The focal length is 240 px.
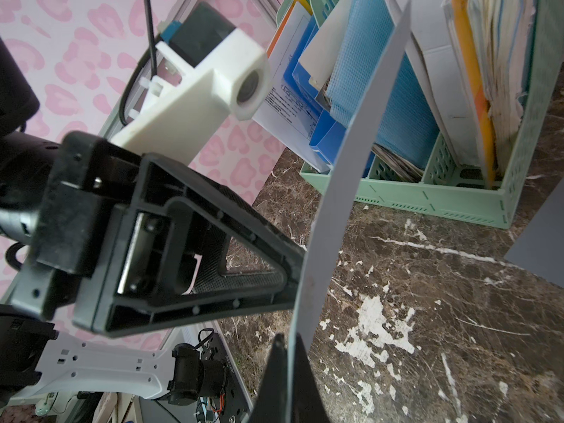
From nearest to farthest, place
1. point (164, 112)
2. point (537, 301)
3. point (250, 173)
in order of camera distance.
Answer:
point (164, 112) < point (537, 301) < point (250, 173)

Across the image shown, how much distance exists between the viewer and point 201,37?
0.12m

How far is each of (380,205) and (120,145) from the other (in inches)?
16.21

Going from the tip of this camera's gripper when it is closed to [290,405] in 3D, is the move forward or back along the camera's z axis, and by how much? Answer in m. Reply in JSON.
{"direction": "back", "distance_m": 0.033}

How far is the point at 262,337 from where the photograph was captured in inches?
19.92

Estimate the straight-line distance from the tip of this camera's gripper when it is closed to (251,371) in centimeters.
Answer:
47.7

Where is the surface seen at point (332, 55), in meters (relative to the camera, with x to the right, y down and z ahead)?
(0.060, -0.171, 0.278)

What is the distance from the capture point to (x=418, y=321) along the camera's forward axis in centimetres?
32.6

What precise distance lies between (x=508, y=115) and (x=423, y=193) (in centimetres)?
11.3

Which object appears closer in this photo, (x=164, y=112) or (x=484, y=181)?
(x=164, y=112)

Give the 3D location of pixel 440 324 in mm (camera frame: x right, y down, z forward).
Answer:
(209, 139, 309)

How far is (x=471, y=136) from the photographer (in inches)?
11.64

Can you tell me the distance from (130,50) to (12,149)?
21.69 inches

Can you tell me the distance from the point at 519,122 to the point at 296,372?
1.106ft

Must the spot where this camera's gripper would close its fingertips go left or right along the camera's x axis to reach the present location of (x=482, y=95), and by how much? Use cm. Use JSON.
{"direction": "right", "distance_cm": 19.3}

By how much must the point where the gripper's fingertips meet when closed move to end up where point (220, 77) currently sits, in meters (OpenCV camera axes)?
(-0.033, -0.115, 0.027)

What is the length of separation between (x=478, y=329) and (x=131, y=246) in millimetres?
371

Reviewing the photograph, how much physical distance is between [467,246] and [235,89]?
35.8 centimetres

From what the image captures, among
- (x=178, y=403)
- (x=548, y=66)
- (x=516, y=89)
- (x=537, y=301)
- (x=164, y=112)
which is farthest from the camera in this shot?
(x=178, y=403)

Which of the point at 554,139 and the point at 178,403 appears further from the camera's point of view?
the point at 178,403

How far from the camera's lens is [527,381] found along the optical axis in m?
0.24

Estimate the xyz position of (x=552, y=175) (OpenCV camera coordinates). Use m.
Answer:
(0.338, -0.042, 0.290)

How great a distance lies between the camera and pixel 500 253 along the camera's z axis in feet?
0.97

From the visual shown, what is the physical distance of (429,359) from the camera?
0.30 meters

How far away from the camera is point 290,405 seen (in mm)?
61

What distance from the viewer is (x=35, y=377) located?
287 mm

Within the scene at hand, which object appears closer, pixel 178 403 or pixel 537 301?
pixel 537 301
